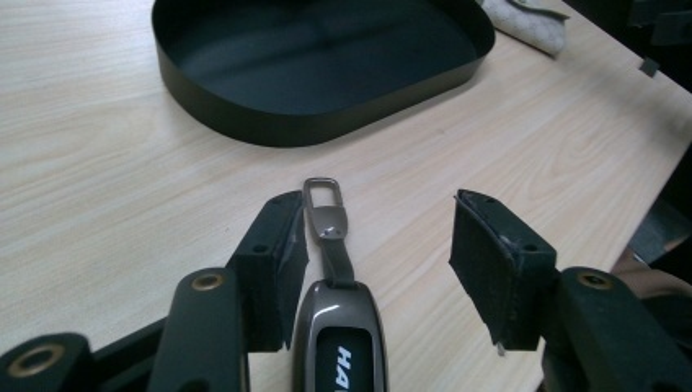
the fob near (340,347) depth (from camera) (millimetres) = 151
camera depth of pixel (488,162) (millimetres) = 265
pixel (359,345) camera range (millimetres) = 153
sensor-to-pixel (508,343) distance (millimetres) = 76
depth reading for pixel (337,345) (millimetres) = 151
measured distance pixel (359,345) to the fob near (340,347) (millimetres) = 9
